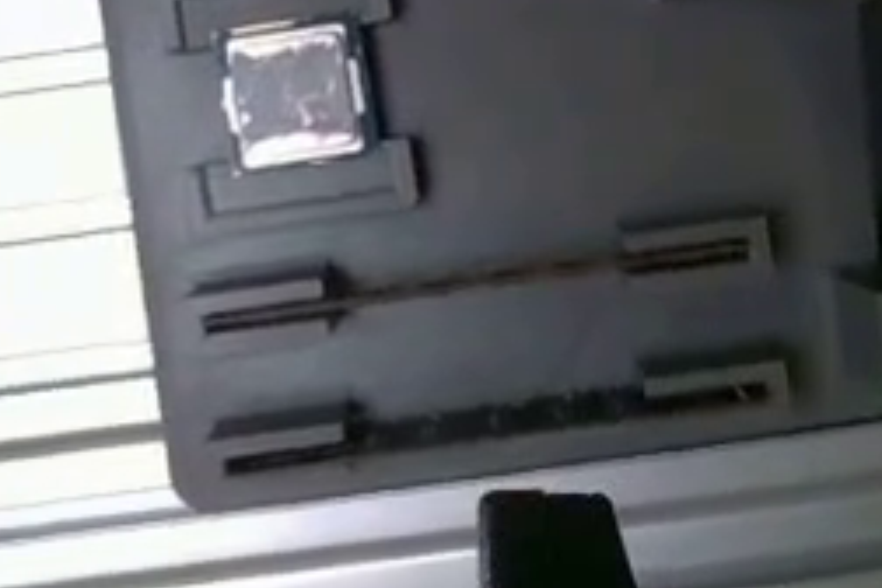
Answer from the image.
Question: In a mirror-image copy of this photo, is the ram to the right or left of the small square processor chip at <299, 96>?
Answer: Left

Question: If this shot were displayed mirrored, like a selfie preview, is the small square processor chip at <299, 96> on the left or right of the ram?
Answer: Right

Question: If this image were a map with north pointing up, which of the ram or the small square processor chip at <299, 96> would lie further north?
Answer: The small square processor chip

